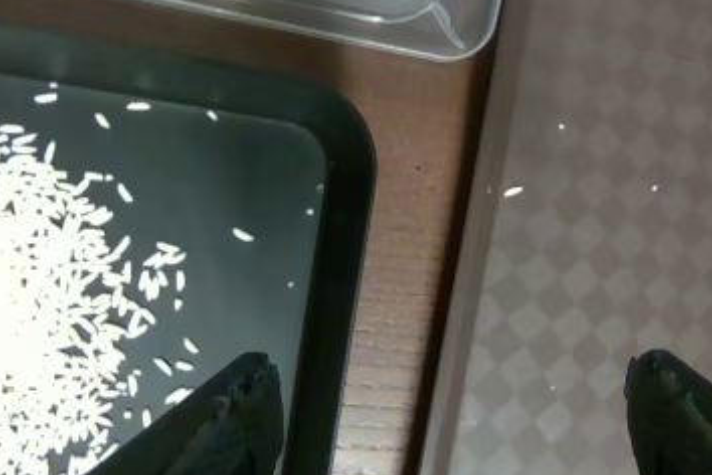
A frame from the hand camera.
Measured from the fingertips, the shallow black rectangular tray seen at (268, 170) is 13.8 cm away.
